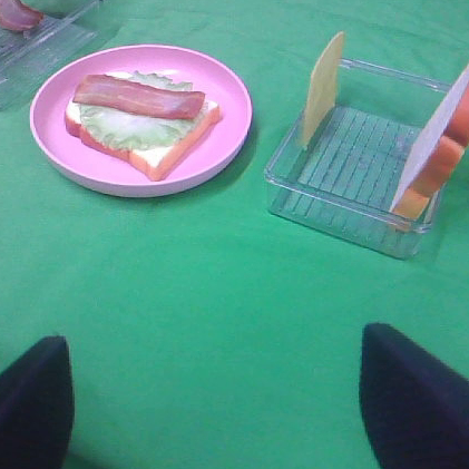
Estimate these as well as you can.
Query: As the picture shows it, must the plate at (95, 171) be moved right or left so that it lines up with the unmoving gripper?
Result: right
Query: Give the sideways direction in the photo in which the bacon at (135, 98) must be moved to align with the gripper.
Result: right
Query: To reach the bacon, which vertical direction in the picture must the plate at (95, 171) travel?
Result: up
